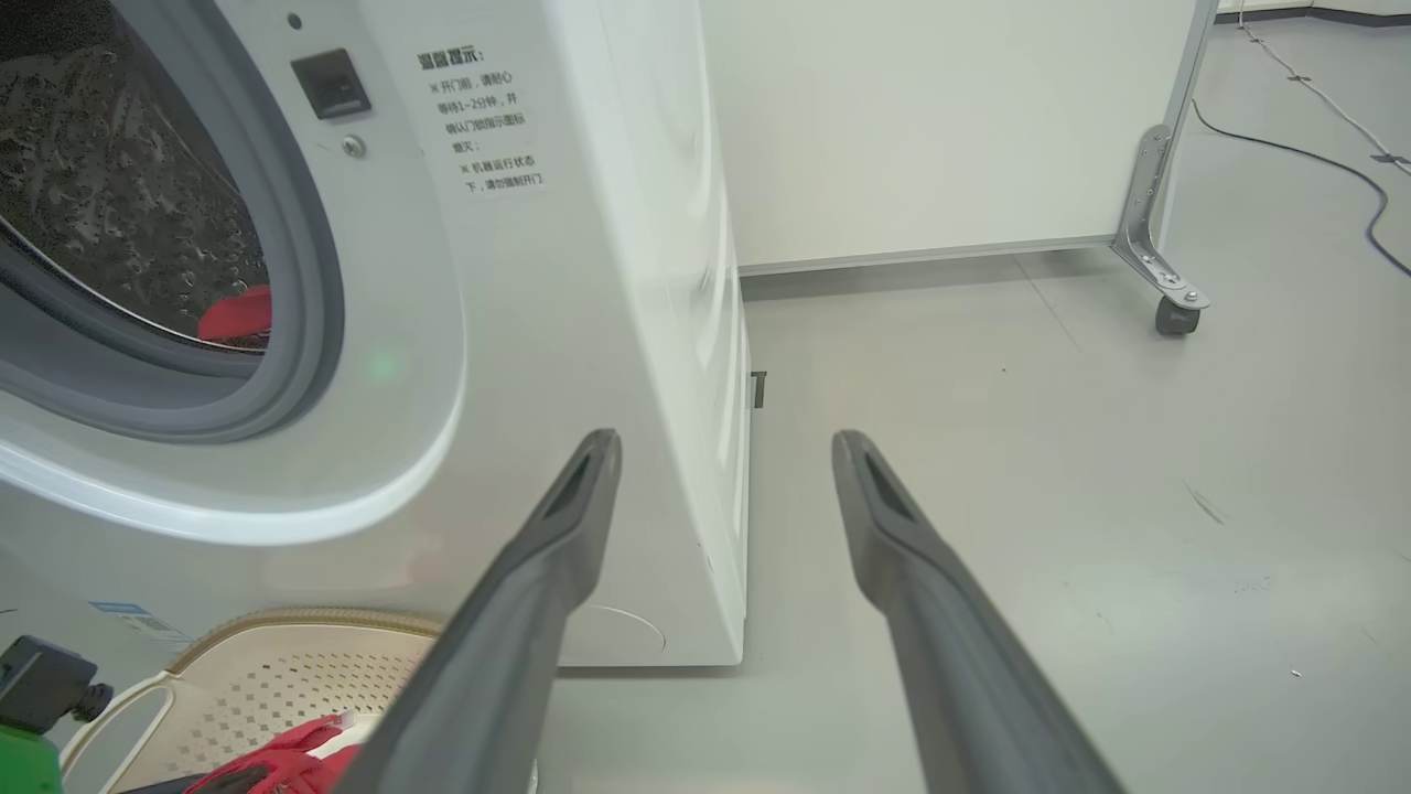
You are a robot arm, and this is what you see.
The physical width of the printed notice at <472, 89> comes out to thirty-three millimetres.
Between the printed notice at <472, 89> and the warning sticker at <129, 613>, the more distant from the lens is the warning sticker.
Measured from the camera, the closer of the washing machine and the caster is the washing machine.
